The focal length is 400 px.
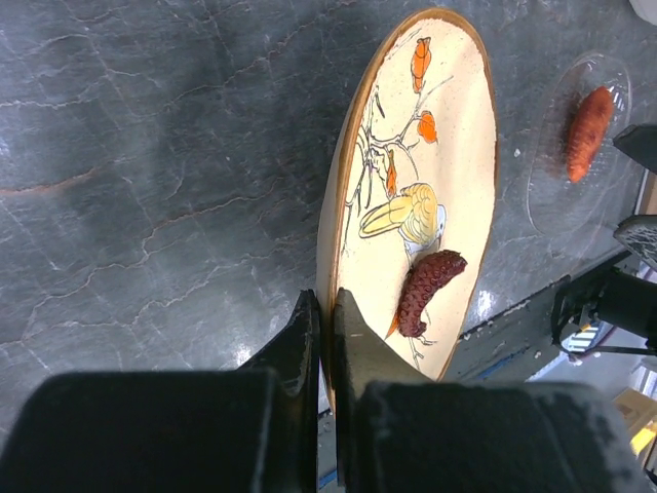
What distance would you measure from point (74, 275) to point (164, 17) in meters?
0.107

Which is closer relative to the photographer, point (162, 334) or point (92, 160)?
point (92, 160)

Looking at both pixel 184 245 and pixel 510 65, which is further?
pixel 510 65

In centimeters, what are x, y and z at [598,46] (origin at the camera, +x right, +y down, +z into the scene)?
(21.8, -16.6, 32.9)

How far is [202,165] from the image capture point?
0.177 m

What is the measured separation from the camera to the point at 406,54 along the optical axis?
0.508ft

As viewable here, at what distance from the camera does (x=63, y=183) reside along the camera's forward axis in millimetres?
150

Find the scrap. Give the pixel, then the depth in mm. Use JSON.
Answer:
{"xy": [428, 291], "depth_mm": 208}

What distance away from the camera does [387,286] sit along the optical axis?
7.68 inches

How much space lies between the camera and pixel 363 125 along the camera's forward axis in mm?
148

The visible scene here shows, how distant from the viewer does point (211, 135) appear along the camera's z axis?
0.175 meters

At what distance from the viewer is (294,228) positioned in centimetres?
21.5

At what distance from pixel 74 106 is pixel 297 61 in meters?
0.095

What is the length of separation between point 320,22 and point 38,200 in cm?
14.2

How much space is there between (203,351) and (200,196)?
81 millimetres

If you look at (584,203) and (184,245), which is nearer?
(184,245)

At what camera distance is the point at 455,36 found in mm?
175

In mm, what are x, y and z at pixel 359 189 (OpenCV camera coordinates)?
(10, -23, 157)
